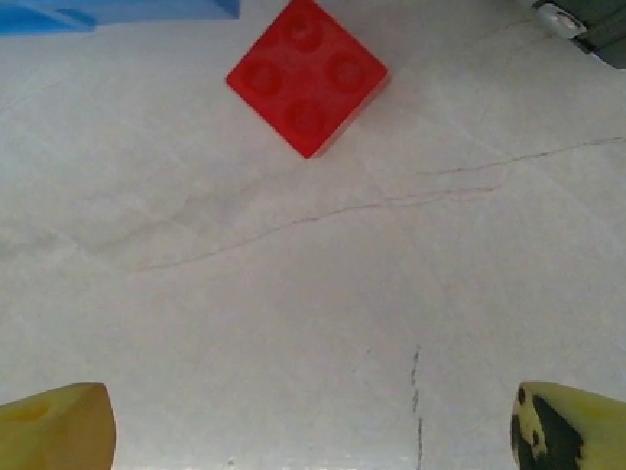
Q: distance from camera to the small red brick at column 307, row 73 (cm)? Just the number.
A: 14.5
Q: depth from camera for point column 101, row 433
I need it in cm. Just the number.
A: 9.1
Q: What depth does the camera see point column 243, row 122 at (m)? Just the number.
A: 0.169
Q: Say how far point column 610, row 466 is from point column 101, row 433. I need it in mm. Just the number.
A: 72
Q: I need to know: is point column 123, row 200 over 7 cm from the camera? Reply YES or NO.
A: YES.
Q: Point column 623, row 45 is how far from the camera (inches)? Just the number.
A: 4.6
